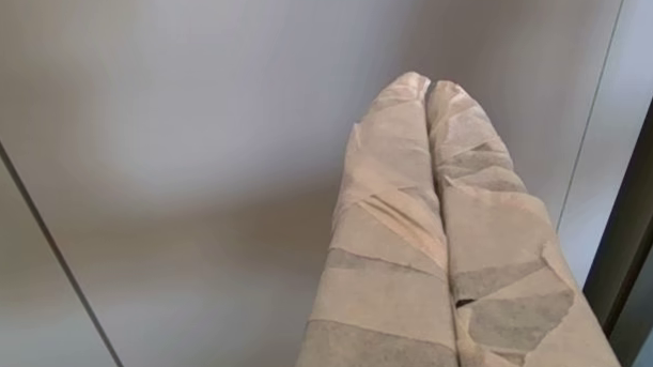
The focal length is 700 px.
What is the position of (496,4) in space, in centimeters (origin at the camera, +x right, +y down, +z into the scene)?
(12.4, -13.0, 49.6)

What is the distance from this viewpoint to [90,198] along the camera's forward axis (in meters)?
0.522

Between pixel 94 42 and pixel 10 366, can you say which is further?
pixel 10 366

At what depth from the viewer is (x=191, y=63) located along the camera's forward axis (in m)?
0.458

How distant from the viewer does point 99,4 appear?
0.408m

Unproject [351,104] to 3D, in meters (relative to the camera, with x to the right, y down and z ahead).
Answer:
(0.019, -0.060, 0.526)

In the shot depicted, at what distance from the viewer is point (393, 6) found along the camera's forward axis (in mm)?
471

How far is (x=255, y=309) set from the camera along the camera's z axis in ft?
2.308

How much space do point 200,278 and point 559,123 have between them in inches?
13.82

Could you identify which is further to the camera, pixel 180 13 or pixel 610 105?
pixel 610 105

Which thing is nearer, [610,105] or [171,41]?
[171,41]

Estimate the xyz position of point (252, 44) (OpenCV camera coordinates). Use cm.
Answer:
(-4.8, -9.2, 46.0)

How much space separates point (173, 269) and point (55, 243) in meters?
0.106

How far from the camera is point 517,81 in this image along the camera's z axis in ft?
1.851

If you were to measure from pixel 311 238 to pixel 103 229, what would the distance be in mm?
182

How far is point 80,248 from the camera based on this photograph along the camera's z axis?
559mm

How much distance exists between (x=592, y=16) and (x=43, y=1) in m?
0.394

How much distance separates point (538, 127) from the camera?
0.618 meters

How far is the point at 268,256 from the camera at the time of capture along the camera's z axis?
64.1cm

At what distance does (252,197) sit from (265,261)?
9.2cm

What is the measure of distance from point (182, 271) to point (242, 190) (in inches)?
4.15
